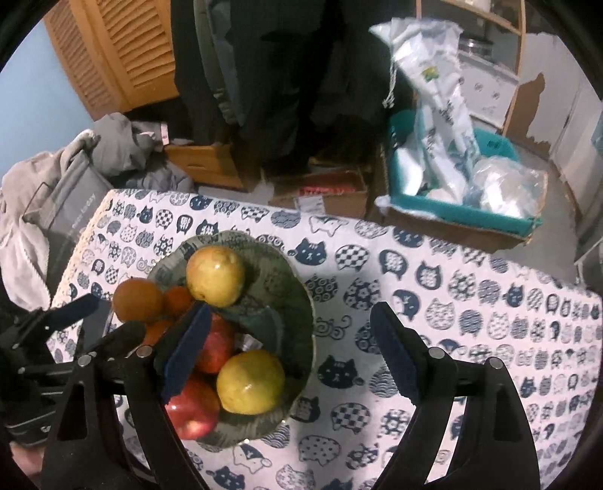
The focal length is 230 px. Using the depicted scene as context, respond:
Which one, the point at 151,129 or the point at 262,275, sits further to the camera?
the point at 151,129

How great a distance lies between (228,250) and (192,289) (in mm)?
61

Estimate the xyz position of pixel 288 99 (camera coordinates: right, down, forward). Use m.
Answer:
(-0.006, -0.265, 0.368)

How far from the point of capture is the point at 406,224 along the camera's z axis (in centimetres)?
38.5

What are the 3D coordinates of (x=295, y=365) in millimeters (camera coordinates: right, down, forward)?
(4, 117, 202)

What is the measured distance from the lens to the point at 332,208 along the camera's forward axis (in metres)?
0.608

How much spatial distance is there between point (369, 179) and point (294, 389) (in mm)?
583

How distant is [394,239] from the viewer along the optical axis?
26.1cm

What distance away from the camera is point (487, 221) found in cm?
30.3

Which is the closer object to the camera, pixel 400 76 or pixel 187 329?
pixel 187 329

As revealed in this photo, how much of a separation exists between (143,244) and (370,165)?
1.942ft

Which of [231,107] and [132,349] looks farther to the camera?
[231,107]

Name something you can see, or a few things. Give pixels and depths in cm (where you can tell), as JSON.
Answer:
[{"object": "orange", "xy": [137, 299], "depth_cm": 20.8}, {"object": "yellow-green pear", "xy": [214, 275], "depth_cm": 22.6}, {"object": "dark patterned bowl", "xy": [297, 301]}]

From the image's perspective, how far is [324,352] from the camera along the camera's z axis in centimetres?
21.6

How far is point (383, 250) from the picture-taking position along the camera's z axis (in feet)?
0.838

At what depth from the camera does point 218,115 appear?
1.487 ft

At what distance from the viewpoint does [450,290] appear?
0.232 metres

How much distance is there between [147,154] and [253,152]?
47.7 cm
